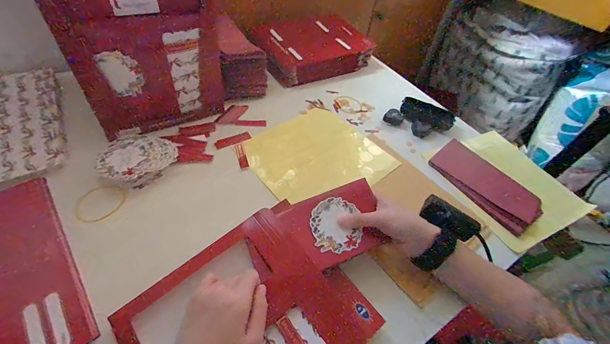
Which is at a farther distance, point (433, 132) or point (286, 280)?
point (433, 132)

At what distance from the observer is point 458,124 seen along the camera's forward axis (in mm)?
614

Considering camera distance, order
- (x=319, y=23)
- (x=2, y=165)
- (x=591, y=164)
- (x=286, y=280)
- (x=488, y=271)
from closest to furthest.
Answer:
(x=286, y=280), (x=488, y=271), (x=2, y=165), (x=319, y=23), (x=591, y=164)

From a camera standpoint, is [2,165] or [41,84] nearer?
[2,165]

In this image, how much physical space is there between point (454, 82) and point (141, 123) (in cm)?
129.3

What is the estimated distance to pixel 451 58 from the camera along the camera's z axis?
1.272m

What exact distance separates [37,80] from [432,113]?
77.1cm

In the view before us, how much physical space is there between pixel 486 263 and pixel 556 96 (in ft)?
3.915

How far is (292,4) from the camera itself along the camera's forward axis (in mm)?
739

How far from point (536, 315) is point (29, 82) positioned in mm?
864

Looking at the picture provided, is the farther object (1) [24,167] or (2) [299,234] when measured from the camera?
(1) [24,167]

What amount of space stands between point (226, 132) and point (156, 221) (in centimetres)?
19.6

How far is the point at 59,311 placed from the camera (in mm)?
313

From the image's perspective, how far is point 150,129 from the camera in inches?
19.10

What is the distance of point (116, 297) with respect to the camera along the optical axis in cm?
35.0

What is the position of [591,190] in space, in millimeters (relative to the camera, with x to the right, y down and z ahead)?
(1245, 82, 1245)

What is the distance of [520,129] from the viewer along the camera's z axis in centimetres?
127.7

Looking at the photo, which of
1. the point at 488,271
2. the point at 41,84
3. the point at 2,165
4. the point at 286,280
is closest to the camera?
the point at 286,280

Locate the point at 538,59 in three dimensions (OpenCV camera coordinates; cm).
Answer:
(90.0, -43.3, 110.1)

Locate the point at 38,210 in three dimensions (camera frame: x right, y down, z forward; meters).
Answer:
(-0.353, 0.051, 0.379)

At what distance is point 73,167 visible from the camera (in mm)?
433

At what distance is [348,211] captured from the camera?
1.244 ft

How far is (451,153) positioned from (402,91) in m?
0.204
